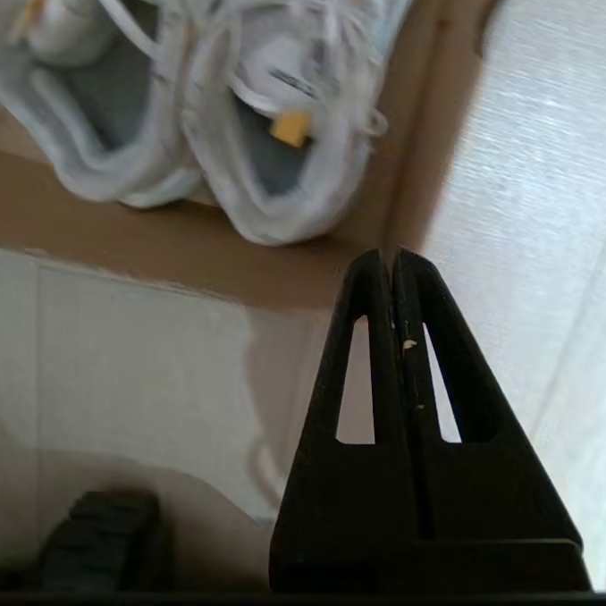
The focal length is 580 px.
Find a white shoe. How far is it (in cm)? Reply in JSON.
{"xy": [306, 19], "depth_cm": 27.6}
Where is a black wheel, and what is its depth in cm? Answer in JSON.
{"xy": [107, 546], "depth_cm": 41.0}
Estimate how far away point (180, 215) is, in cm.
36.1
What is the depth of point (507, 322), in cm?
43.8
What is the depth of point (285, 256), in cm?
34.9
